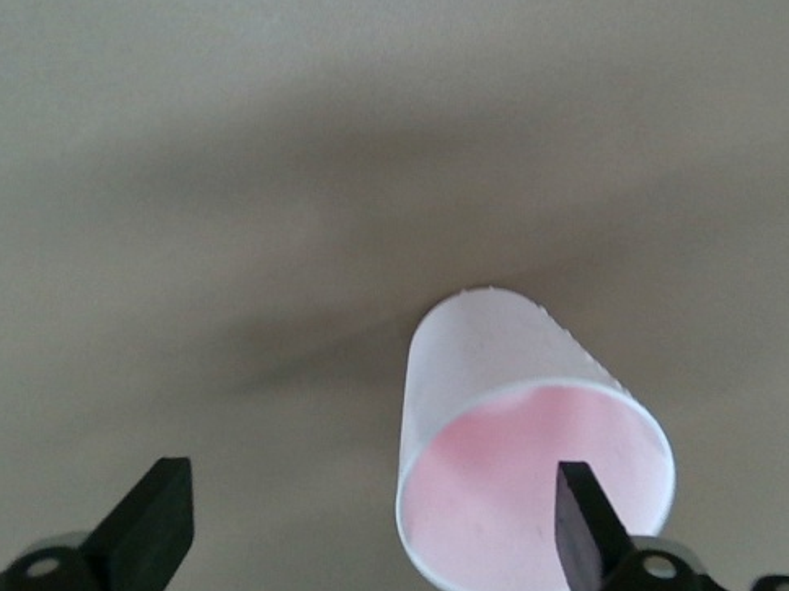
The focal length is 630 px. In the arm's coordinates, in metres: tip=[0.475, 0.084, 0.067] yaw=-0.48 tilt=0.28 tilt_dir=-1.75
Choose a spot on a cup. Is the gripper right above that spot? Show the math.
Cup: at (493, 362)
Going straight down, the gripper lands at: (370, 335)
Offset right in the image: about 0.033 m
Offset up in the image: about 0.024 m, ignoring height (the point only appears below the landing spot because of the viewpoint)
Image right, in the arm's axes = (cos(yaw), sin(yaw)) = (cos(-0.48), sin(-0.48)) = (0.887, -0.462)
Image up, in the arm's axes = (-sin(yaw), cos(yaw)) = (0.462, 0.887)
Move = offset right * image right + offset up * image up = 0.033 * (0.887, -0.462) + 0.024 * (0.462, 0.887) = (0.040, 0.006) m
New position = tip + move = (0.475, 0.084) + (0.040, 0.006) = (0.515, 0.090) m
Length of the move = sqrt(0.040^2 + 0.006^2) = 0.040 m
Lined up (within 0.02 m)? 0.040 >= 0.02, so no
